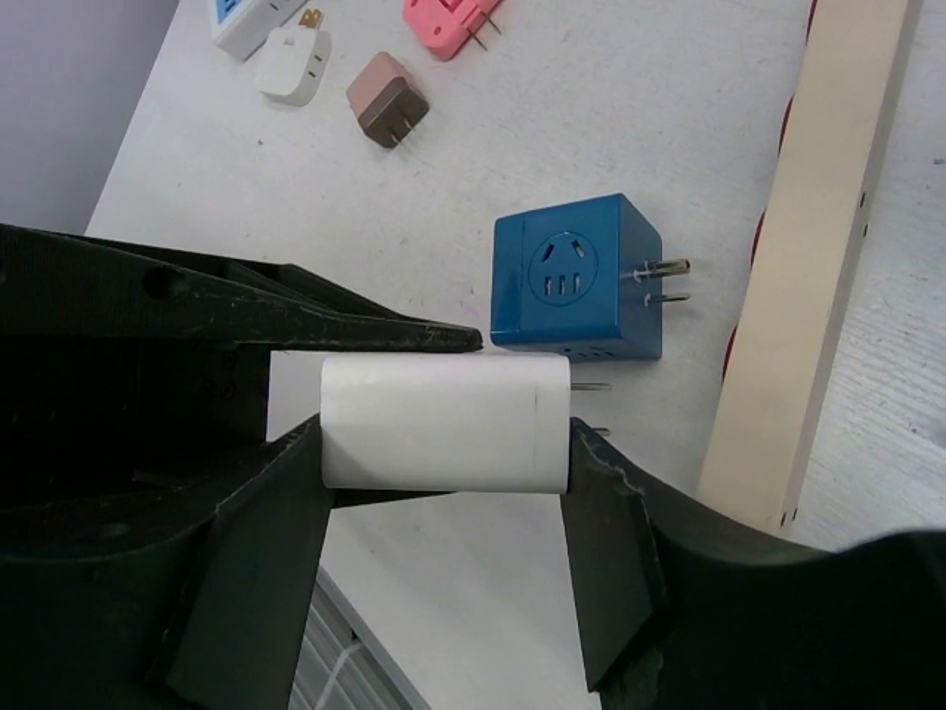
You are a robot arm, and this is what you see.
Q1. To slide the white plug-in charger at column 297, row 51 toward the beige power strip, which way should I push it, left or right, from the camera's view?
A1. right

Q2. Suppose this picture is shown in an ordinary, unmirrored preview. Does the beige power strip appear on the right or left side of the white plug-in charger?
A2. right

Q3. In a re-render with exponential distance fog, which would show weaker contrast, the white plug-in charger or the beige power strip?
A3. the white plug-in charger

